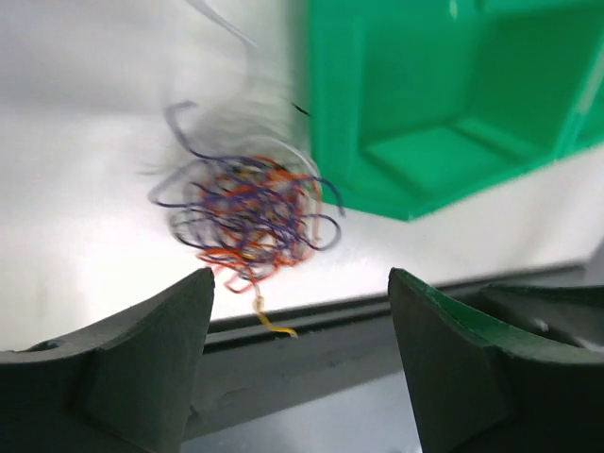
Operator question: is the green tray near column 444, row 98 to the gripper's left in this view?
A: Yes
B: No
Answer: B: No
How far forward of the tool tip is the green tray near column 444, row 98, along the tool axis?
A: 68 millimeters
B: 113 millimeters
C: 188 millimeters
D: 313 millimeters
Answer: C: 188 millimeters
